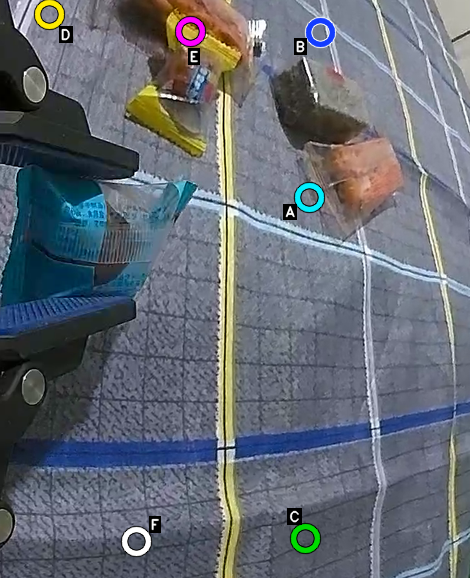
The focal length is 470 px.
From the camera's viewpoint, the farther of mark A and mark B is mark B.
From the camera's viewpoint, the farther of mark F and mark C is mark C.
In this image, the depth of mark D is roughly 167 mm.
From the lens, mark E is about 195 mm away.
